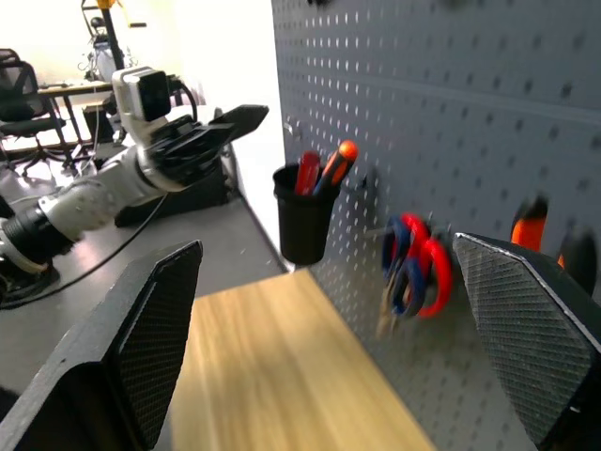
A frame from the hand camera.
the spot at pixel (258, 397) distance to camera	49.3 centimetres
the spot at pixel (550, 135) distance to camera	21.0 centimetres
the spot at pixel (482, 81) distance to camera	24.6 centimetres
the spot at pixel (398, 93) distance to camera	33.1 centimetres
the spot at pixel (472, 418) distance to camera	33.6 centimetres
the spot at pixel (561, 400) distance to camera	6.4 centimetres
